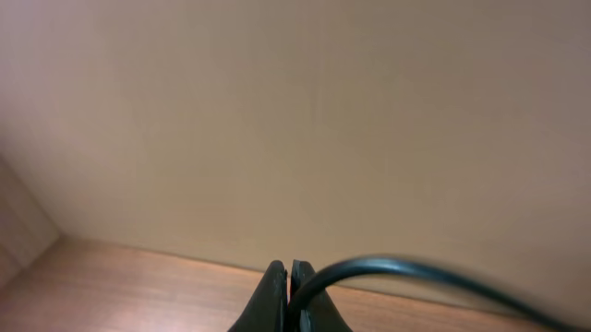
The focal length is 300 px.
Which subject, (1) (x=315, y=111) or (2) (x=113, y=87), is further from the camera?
(2) (x=113, y=87)

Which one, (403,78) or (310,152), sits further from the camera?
(310,152)

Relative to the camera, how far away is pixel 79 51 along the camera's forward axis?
45.2cm

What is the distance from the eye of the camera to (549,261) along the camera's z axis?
458 millimetres

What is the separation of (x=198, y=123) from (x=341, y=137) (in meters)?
0.227

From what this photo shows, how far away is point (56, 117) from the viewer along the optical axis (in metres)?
0.552

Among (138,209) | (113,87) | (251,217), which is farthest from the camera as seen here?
(138,209)

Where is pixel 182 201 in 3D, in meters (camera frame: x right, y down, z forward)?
(-0.223, 0.073, 0.606)

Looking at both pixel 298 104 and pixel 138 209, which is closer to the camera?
pixel 298 104

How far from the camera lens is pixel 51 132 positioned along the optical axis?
22.87 inches

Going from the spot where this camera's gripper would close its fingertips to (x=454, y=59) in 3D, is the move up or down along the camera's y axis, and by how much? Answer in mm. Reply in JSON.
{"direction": "up", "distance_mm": 154}

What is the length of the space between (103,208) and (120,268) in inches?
6.02

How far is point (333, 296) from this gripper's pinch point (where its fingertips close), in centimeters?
58.4

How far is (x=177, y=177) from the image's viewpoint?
22.33 inches

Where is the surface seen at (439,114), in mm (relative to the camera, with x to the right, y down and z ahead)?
(184, -63, 373)

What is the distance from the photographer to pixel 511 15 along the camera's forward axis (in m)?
0.299

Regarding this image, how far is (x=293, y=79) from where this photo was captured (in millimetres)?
397

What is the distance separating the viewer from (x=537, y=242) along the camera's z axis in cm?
44.3

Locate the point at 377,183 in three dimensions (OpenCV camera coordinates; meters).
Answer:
(0.129, 0.027, 0.456)

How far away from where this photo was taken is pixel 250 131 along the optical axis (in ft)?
1.514

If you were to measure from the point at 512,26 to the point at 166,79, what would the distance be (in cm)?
43.7

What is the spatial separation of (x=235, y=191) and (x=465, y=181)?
371 millimetres

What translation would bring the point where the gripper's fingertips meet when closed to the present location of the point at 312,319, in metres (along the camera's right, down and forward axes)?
(0.004, -0.004, -0.036)

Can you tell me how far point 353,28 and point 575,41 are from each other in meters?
0.220

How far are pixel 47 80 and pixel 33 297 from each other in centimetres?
50.9

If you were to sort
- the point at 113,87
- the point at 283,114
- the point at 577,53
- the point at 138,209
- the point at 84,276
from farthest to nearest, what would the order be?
the point at 84,276, the point at 138,209, the point at 113,87, the point at 283,114, the point at 577,53

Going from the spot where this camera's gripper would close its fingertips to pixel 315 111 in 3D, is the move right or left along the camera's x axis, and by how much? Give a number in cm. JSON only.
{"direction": "right", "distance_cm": 3.2}
